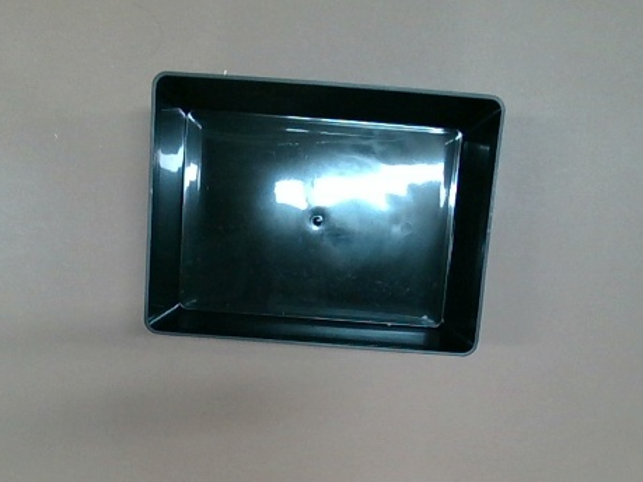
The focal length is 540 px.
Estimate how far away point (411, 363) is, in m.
0.620
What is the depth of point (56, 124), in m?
0.587
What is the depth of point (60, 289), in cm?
61.4
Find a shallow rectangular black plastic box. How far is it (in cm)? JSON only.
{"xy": [320, 212], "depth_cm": 59.9}
